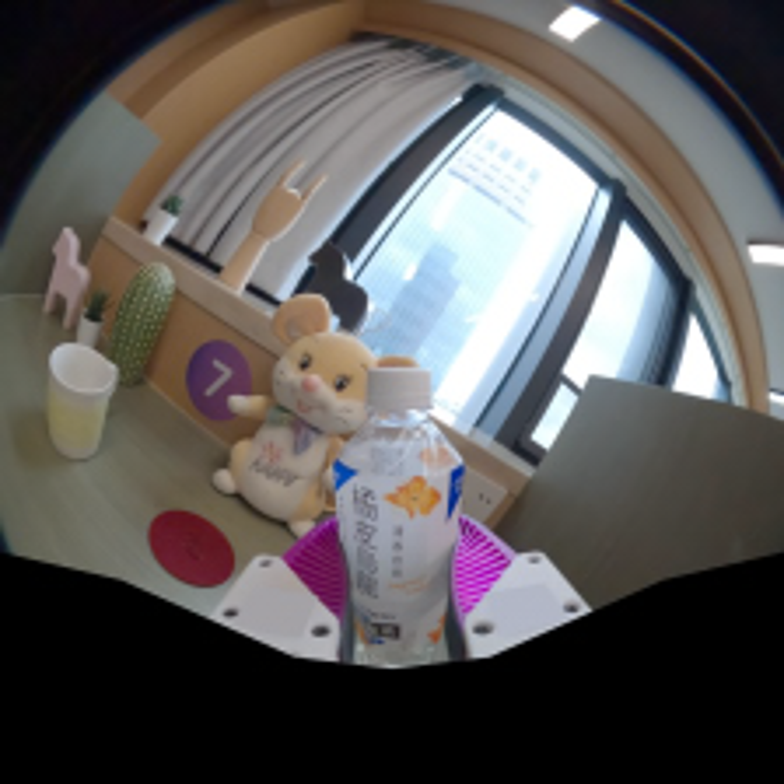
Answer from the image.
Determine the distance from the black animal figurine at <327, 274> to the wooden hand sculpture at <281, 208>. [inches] 6.9 in
